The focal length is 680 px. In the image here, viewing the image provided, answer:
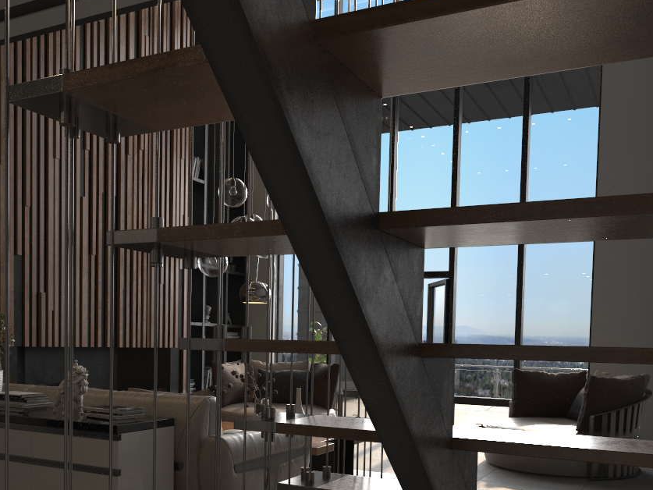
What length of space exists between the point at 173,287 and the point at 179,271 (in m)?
0.23

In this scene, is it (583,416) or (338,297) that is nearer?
(338,297)

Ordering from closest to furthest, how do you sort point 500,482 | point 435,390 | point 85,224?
point 435,390 < point 500,482 < point 85,224

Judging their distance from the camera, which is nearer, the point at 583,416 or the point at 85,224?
the point at 583,416

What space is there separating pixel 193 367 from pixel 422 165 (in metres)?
4.00

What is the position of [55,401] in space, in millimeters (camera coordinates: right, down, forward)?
(-1428, 815, 3525)

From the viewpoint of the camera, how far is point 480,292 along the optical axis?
28.2 feet

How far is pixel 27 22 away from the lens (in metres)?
3.65

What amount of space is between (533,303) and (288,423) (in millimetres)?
7025

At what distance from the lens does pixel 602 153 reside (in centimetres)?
795

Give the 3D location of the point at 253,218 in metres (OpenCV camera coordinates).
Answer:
(-0.62, -0.22, 5.98)

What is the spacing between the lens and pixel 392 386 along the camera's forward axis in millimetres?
1233

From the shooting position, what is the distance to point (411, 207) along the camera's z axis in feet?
30.2

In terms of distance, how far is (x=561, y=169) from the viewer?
8390 millimetres

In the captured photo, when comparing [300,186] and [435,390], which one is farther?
[435,390]

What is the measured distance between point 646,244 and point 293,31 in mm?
7504

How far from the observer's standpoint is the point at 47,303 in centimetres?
660

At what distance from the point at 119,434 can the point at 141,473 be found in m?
0.24

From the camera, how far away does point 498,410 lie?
8244mm

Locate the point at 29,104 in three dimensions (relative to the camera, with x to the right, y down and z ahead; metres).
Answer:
(-0.54, -0.25, 1.31)

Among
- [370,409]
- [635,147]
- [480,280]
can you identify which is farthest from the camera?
[480,280]

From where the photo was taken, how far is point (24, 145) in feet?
21.6

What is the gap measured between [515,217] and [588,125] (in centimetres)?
785
